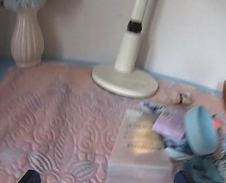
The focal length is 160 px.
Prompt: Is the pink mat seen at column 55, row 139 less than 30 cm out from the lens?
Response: yes

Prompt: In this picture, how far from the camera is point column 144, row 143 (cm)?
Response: around 18.7 cm

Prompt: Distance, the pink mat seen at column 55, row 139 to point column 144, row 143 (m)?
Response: around 0.117 m

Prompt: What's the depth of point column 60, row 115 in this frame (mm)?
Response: around 236 mm

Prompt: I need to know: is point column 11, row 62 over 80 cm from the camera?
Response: no

